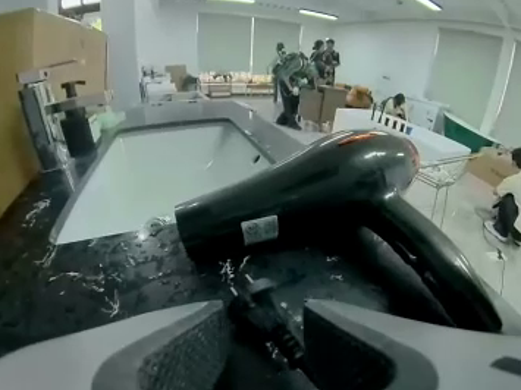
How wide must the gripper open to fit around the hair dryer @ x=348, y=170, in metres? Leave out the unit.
0.058
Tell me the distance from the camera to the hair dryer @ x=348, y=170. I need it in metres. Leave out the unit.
0.164
